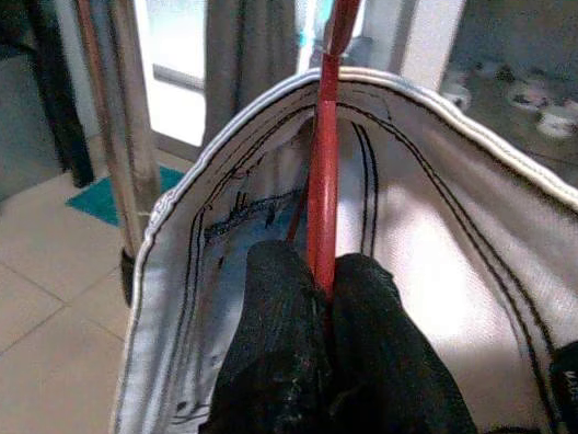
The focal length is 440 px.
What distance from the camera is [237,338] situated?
0.07 metres

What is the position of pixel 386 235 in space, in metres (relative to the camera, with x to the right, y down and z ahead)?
(0.030, 0.006, 0.138)

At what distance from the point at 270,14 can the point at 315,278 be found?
0.95 m

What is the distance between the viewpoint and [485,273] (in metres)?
0.11

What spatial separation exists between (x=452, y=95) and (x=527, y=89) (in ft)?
0.37

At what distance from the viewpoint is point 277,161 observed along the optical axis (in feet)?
0.43

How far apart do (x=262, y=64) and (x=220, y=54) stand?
0.10m

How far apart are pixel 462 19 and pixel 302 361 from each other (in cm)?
65.6

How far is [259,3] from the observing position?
0.93 metres

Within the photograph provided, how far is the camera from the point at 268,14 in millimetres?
932

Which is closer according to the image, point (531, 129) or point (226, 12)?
point (531, 129)

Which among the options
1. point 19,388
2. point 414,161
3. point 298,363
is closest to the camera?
point 298,363

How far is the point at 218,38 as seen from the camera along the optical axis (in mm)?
994

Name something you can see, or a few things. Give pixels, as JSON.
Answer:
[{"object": "red hanger", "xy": [322, 141]}]

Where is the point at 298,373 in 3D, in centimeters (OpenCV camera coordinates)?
(0.1, 2.1, 6.1)

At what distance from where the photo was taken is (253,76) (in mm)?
1000

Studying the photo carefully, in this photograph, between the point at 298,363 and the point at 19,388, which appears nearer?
the point at 298,363

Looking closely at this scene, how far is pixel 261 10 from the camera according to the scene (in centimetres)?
93.1
